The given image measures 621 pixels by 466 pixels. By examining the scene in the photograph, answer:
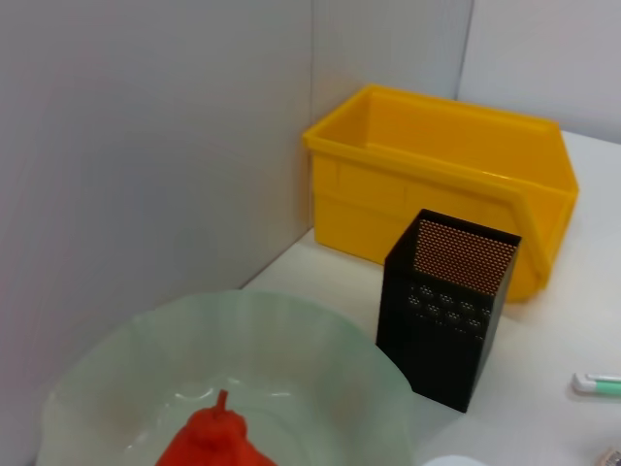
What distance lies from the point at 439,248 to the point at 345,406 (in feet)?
0.438

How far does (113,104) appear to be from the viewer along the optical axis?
335mm

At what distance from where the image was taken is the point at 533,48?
2.578 ft

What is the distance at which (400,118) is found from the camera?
0.588 metres

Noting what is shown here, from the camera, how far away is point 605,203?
64.8cm

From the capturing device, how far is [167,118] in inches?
14.78

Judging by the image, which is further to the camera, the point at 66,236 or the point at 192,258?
the point at 192,258

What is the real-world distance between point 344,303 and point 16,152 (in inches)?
11.60

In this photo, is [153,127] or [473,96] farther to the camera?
[473,96]

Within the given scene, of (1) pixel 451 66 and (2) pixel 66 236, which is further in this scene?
(1) pixel 451 66

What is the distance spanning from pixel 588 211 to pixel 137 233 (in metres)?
0.482

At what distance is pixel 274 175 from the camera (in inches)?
19.89

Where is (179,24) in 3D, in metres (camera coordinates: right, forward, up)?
(-0.075, 0.359, 0.128)

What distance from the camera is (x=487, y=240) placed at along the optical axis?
414 mm

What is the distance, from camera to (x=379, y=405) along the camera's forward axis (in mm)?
376

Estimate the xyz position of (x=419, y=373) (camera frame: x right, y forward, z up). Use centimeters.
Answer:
(8.1, 41.7, -9.7)

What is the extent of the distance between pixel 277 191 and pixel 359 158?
0.081m

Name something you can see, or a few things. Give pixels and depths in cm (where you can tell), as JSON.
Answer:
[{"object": "orange", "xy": [212, 442], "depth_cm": 31.6}, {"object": "pale green fruit plate", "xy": [290, 334], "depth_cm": 41.7}, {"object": "black mesh pen holder", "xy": [447, 309]}, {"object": "yellow trash can", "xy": [441, 175], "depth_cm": 45.4}]
